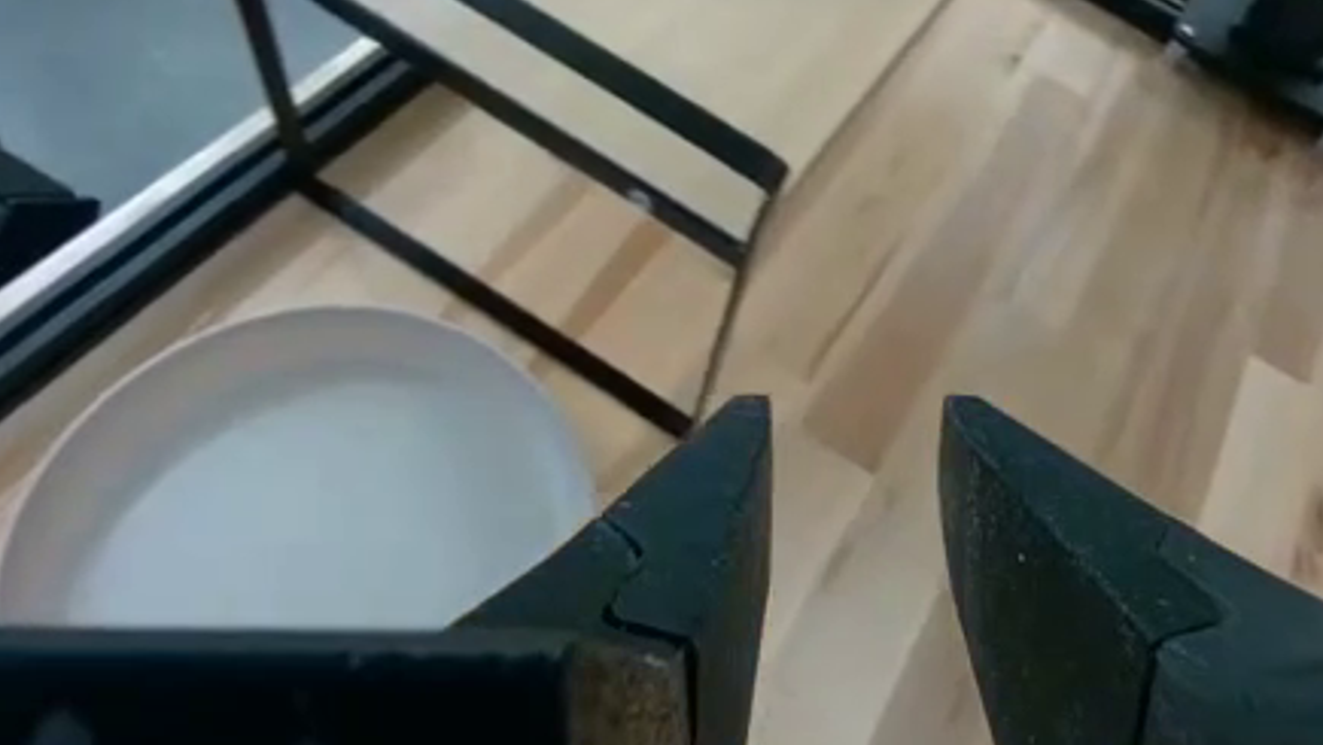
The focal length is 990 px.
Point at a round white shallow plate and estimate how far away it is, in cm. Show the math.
Position in the image: (323, 475)
Endpoints: (47, 468), (585, 468)
Apparent size = 585 − 47 = 538 px
Physical size ≈ 17.7 cm
Distance = focal length × physical size / apparent size = 990 × 17.7 / 538 = 32.6 cm
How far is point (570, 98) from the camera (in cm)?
29.5
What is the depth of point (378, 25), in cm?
29.9
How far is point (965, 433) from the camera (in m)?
0.094
